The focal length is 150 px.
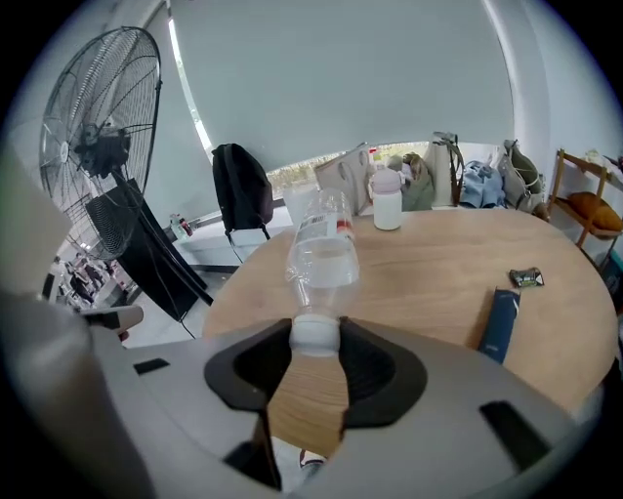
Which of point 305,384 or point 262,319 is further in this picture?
point 262,319

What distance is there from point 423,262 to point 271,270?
32.2cm

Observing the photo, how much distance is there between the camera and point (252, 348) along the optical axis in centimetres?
6.1

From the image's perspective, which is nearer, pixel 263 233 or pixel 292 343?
pixel 292 343

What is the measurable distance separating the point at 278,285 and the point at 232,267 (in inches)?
39.09

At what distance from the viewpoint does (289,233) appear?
46.9 cm

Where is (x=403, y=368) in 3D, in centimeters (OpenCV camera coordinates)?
(3.5, 4.6, 4.2)

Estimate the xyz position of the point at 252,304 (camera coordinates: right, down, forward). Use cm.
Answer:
(-11.8, 10.9, 27.6)

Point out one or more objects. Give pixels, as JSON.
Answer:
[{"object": "bottle", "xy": [321, 254]}]

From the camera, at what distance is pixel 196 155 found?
770mm

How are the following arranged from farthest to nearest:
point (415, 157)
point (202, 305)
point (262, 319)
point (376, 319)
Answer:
point (202, 305) > point (415, 157) > point (262, 319) > point (376, 319)

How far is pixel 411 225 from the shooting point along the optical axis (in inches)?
12.76

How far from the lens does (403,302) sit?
0.191m

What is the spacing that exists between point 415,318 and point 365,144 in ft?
2.211

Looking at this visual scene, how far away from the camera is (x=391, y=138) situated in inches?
19.86

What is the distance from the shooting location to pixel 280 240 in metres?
0.449

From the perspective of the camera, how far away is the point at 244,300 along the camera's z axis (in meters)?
0.289

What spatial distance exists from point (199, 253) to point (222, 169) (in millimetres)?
873
